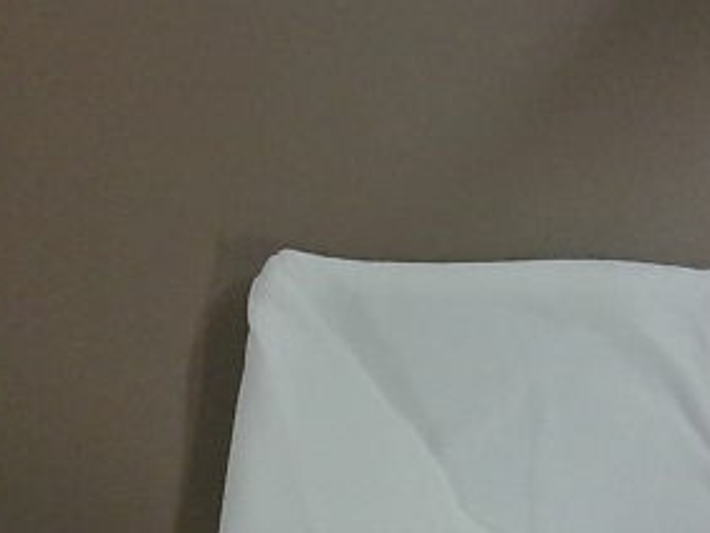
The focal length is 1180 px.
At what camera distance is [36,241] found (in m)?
0.31

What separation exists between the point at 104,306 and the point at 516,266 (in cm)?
13.1

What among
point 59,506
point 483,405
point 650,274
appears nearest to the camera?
point 59,506

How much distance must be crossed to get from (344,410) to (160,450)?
2.14 inches

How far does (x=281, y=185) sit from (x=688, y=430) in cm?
14.6

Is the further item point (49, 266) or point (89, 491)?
point (49, 266)

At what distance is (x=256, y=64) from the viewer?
36.4 centimetres

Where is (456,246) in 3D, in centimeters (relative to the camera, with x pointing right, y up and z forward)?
(3.1, 0.6, 36.6)

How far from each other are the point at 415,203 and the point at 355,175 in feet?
0.07

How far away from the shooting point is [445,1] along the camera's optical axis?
403 mm

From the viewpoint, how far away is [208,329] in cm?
32.3

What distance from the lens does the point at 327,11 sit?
38.3 cm

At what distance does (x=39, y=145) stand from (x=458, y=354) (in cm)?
13.5

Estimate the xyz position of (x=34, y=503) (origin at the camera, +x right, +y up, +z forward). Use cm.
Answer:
(-8.0, -5.9, 28.5)

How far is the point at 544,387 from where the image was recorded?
356mm

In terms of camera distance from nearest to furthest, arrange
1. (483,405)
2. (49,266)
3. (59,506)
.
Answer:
(59,506), (49,266), (483,405)

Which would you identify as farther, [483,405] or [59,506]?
[483,405]

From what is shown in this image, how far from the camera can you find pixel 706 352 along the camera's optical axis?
38.4 centimetres

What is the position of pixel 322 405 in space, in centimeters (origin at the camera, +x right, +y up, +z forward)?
(-0.9, -3.9, 32.5)

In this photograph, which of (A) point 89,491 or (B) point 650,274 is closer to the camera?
(A) point 89,491

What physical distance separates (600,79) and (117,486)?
0.22 m

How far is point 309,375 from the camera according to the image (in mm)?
327

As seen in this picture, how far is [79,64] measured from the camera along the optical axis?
1.117ft
